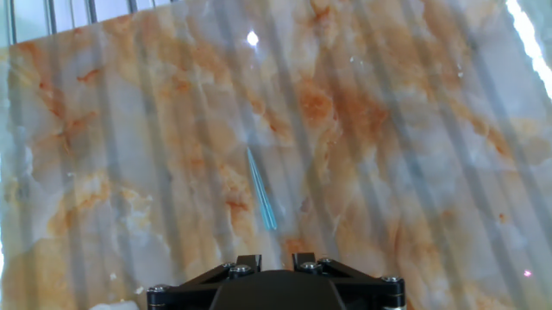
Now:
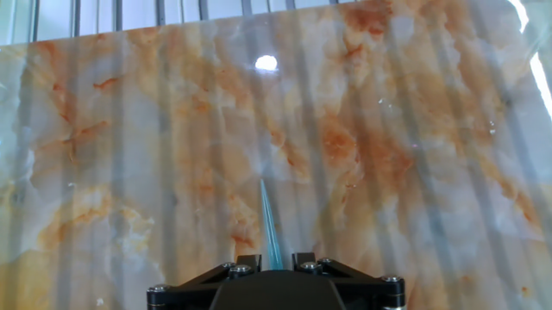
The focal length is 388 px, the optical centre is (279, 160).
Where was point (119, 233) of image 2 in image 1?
[122, 213]
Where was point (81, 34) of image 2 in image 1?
[58, 30]
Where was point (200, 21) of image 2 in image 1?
[171, 2]
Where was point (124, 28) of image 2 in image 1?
[99, 20]
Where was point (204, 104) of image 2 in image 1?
[185, 83]
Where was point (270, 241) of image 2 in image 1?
[262, 203]
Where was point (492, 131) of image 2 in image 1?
[460, 74]
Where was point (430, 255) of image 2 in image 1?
[411, 196]
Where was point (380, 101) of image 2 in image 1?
[352, 59]
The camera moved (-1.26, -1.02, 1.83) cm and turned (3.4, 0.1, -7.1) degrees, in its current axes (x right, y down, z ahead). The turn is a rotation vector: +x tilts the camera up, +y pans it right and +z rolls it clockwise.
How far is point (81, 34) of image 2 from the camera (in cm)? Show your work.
In image 1: (58, 30)
Lens distortion: small
Without the rotation = (58, 30) rotated by (-3.4, -0.1, 7.1) degrees = (78, 29)
Shift in y = 29 − 34 = -5 px, too small to triangulate
Depth by eye ≈ 36.1 cm
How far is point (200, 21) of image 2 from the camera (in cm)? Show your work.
In image 1: (171, 2)
Lens distortion: small
Without the rotation = (171, 2) rotated by (-3.4, -0.1, 7.1) degrees = (191, 16)
Shift in x = 191 − 200 = -9 px, too small to triangulate
Depth by eye ≈ 35.9 cm
